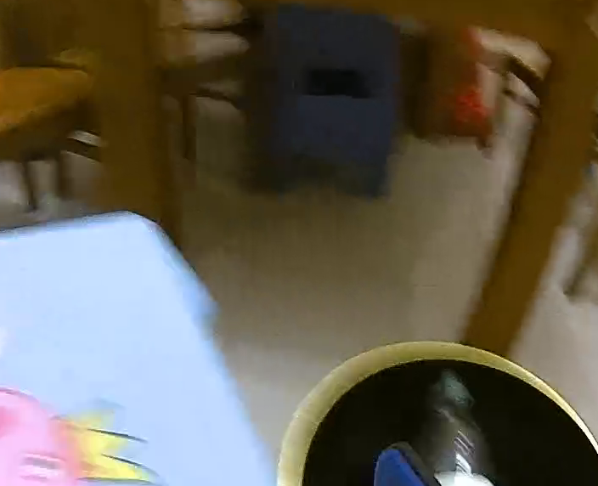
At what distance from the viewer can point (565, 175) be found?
0.745 metres

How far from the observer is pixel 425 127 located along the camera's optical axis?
1.980 metres

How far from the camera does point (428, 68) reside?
6.048 ft

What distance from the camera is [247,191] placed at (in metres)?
1.493

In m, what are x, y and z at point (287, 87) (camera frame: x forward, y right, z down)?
(1.358, -0.016, -0.415)

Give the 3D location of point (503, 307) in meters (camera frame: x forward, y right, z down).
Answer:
(0.895, 0.377, 0.105)

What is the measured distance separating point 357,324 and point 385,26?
0.774m

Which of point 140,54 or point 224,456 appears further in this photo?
point 140,54

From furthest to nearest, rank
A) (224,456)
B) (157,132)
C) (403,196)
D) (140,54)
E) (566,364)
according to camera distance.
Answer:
1. (403,196)
2. (566,364)
3. (157,132)
4. (140,54)
5. (224,456)

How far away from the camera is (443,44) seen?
5.880 feet

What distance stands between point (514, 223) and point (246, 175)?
929 mm

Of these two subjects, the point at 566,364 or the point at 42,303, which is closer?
the point at 42,303

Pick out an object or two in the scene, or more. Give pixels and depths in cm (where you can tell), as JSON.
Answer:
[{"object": "gold-rimmed black trash bin", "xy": [411, 349], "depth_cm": 38.1}, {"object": "clear plastic bottle", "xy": [454, 410]}]

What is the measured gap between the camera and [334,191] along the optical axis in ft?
5.093

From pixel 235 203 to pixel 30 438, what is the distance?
1.206 metres

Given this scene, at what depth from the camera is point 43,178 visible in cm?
140.3

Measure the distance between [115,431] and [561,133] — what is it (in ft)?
2.408

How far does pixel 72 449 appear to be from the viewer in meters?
0.241
